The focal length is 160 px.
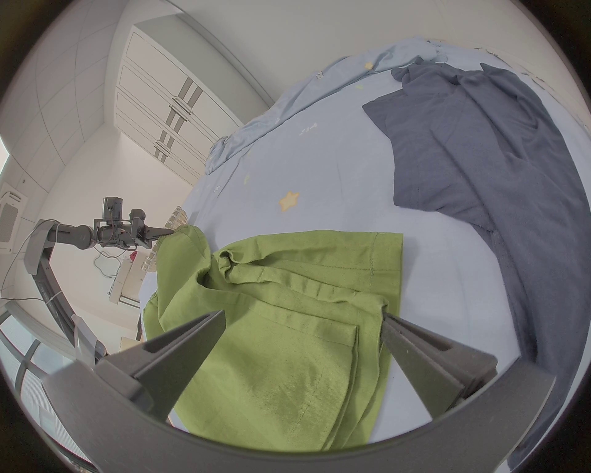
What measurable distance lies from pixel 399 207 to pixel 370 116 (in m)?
0.211

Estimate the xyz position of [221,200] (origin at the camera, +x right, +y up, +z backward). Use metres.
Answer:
(-0.214, 0.104, -0.431)

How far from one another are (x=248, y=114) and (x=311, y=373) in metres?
1.617

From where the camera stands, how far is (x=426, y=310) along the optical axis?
79 millimetres

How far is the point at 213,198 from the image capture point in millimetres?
509

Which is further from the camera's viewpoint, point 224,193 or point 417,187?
point 224,193

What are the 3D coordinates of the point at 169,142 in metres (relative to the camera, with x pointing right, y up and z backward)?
(-1.451, 1.083, -1.367)

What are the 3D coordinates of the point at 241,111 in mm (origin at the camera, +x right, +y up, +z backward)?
(-452, 1038, -1083)

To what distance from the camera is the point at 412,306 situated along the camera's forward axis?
8.6cm

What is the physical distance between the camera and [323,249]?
0.448 ft

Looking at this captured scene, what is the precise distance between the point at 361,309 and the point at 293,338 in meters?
0.061

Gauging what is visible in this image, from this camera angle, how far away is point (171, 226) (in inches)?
17.05

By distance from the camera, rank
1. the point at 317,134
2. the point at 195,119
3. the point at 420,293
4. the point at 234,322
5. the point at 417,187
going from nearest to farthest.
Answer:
the point at 420,293 → the point at 417,187 → the point at 234,322 → the point at 317,134 → the point at 195,119

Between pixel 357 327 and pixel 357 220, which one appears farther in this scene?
pixel 357 220

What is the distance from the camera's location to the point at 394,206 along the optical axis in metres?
0.130

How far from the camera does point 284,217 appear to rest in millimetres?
214

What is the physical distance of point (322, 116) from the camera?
0.345 m

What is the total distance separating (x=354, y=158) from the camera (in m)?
0.195

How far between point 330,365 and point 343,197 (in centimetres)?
15.8

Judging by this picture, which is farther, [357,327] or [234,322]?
[234,322]

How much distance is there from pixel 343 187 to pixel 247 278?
15.3cm

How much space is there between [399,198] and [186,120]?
1822mm

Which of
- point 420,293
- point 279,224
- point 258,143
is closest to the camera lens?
point 420,293
